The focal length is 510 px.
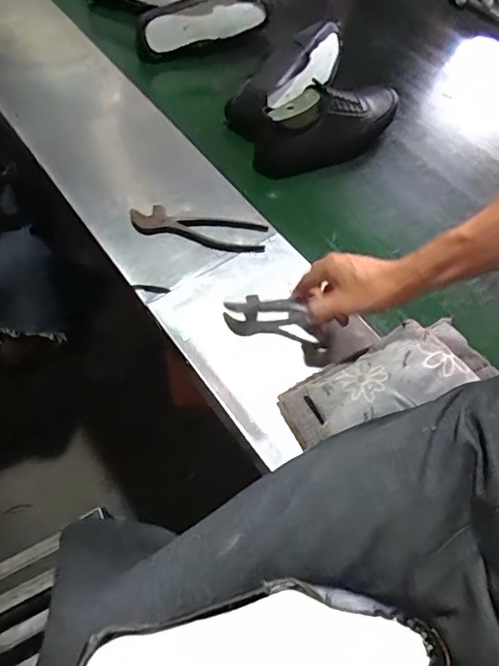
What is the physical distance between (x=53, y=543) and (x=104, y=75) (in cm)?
93.2

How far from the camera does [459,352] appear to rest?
2.088 ft

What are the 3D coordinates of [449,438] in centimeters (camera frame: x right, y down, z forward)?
(16.3, 8.6, 41.9)

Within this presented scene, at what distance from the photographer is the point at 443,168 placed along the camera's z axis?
2.844 feet

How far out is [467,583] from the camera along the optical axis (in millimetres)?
394

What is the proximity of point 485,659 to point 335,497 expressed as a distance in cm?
15.3

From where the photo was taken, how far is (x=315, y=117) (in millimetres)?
808

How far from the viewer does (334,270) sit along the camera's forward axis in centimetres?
58.2

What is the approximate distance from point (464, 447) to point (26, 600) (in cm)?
84.5

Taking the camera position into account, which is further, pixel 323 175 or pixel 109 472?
pixel 109 472

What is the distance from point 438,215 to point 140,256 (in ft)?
1.56

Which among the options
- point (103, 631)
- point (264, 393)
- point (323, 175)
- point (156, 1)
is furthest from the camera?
point (156, 1)

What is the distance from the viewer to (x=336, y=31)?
3.129 ft

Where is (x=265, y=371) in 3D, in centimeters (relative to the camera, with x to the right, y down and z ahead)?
(2.0, 4.7, 63.3)

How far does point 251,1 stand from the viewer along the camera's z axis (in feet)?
3.31

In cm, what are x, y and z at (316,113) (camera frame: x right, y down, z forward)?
(10.4, -34.5, 80.4)

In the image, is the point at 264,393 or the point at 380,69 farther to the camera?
the point at 380,69

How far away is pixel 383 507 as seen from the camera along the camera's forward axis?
415mm

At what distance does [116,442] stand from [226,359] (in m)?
0.80

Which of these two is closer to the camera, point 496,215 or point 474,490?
point 474,490

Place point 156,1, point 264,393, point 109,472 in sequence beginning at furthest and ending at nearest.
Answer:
point 109,472, point 156,1, point 264,393

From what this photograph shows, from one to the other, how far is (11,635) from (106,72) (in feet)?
3.53

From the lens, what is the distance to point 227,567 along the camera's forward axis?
42.1 centimetres
